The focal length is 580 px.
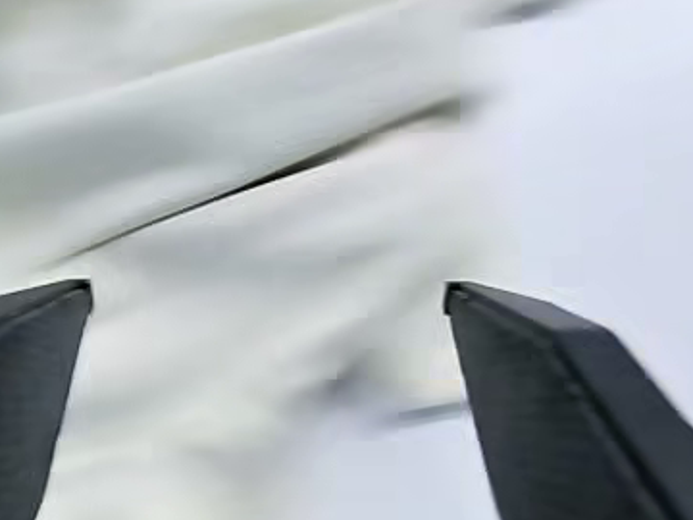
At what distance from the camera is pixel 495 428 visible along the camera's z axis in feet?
0.29

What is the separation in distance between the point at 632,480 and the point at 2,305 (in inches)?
3.09

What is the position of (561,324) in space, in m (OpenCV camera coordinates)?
(0.026, 0.008, 0.077)

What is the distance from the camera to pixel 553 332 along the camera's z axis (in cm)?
7.3

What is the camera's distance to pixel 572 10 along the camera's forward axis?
28.5 cm

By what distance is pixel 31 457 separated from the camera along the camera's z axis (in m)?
0.08

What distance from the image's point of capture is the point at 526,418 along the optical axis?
0.08 m

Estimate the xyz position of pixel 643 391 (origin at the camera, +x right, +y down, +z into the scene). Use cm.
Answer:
(3.2, 1.4, 6.7)

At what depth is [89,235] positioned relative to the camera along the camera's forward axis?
0.19 meters

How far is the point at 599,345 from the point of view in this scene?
0.237 ft

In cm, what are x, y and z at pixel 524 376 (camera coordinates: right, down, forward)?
(2.2, 1.5, 7.8)

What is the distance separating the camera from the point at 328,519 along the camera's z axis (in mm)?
192

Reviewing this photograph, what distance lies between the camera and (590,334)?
7.4 cm

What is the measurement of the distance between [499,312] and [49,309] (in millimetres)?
66
